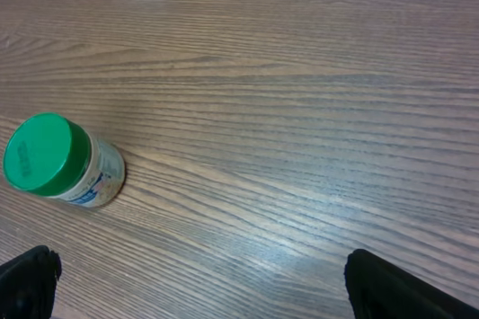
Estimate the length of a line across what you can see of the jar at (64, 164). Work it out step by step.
Real size ≈ 6.0 cm
Edges: (55, 197), (76, 125)
Size in pixels = √((76 − 55)² + (197 − 125)²) = 75 px
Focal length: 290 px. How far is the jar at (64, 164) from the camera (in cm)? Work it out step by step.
Depth = focal length × real size ÷ size in pixels = 290 × 6.0 ÷ 75 = 23.2 cm
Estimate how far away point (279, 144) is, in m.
0.266
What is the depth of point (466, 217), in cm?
21.1
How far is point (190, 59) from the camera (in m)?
0.325
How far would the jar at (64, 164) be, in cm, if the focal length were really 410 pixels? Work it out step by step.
Depth = focal length × real size ÷ size in pixels = 410 × 6.0 ÷ 75 = 32.8 cm
